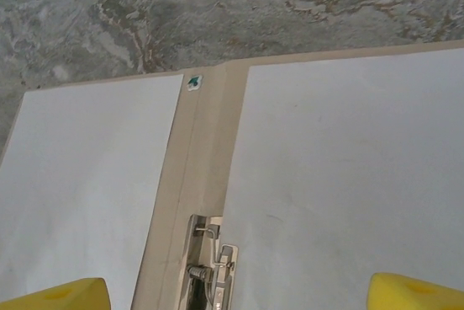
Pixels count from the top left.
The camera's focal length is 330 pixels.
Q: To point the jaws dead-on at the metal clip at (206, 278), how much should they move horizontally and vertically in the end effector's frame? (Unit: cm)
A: 1.7 cm to the left and 6.7 cm down
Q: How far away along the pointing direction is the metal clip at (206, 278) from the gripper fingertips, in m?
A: roughly 0.075 m
